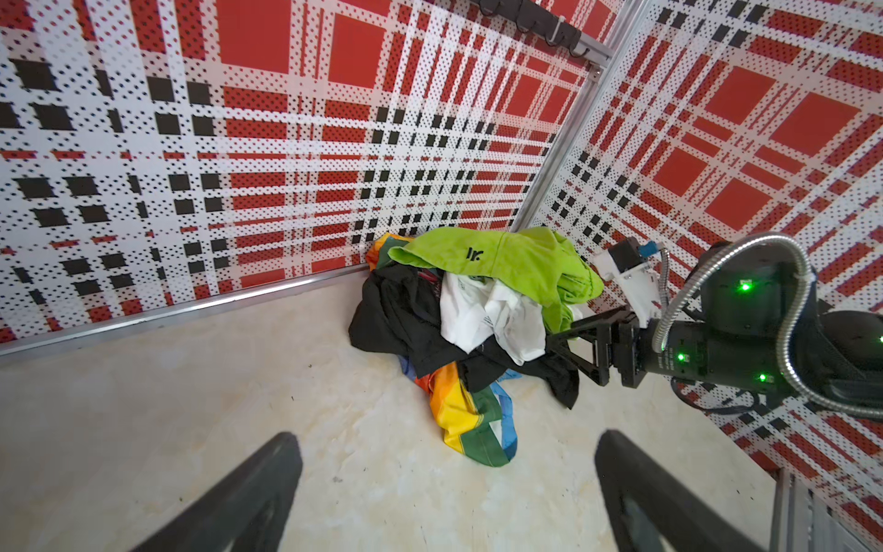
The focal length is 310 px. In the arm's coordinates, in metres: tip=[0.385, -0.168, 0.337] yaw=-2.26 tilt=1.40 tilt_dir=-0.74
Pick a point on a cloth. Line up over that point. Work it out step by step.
Cloth: pixel (531, 259)
Going straight down, the gripper lands: below the picture
Error right in the picture ≈ 0.193 m
Error up in the picture ≈ 0.376 m
Picture right, in the arm's axes = (cos(yaw), sin(yaw)) = (cos(-2.26), sin(-2.26)) = (-0.636, -0.772)
Picture up, in the arm's axes = (-sin(yaw), cos(yaw)) = (0.772, -0.636)
Move = error right × picture right + error up × picture up = 0.193 × (-0.636, -0.772) + 0.376 × (0.772, -0.636) = (0.168, -0.388) m
Target = tip + move = (0.385, -0.168) + (0.168, -0.388) = (0.553, -0.556) m
Length of the move = √(0.168² + (-0.388)²) = 0.423 m
Lined up before the move (within 0.02 m)? 0.423 ≥ 0.02, so no
